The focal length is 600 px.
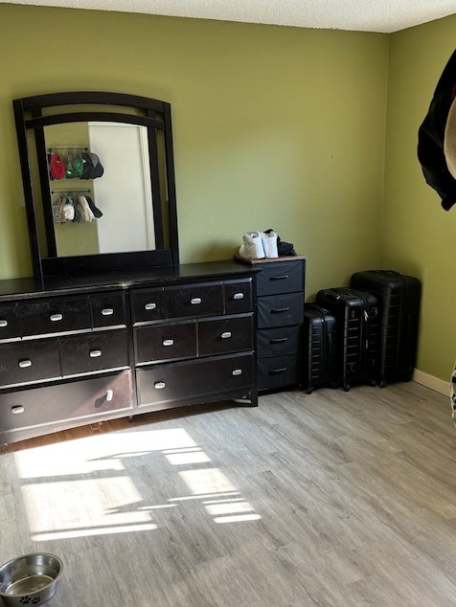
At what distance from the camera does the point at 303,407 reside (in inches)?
153

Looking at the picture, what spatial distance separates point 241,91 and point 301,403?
2.11m

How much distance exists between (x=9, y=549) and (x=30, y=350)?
1.10 meters

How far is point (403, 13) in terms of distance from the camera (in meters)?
3.69

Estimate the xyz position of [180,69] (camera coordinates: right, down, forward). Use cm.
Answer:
(-30, -147, 382)

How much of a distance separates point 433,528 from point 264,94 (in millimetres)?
2908

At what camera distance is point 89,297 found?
337cm

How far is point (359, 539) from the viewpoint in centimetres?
249

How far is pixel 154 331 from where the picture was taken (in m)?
3.56

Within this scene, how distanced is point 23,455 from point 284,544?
1.65 meters

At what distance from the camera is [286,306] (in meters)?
3.99

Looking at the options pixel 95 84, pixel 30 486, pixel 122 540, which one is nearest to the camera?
pixel 122 540

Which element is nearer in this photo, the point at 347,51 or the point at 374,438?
the point at 374,438

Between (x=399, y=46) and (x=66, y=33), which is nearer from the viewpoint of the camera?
(x=66, y=33)

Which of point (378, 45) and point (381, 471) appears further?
point (378, 45)

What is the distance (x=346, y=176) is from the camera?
4422mm

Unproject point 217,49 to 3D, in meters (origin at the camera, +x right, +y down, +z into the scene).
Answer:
(-0.06, -1.62, 3.88)

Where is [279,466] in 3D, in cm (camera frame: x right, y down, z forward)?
(27, 87, 314)

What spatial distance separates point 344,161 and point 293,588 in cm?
310

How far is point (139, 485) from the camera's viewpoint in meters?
2.99

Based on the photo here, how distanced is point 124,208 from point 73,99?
68 centimetres

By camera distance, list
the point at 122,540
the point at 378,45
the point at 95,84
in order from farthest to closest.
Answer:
the point at 378,45, the point at 95,84, the point at 122,540

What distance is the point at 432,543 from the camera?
2.45 m
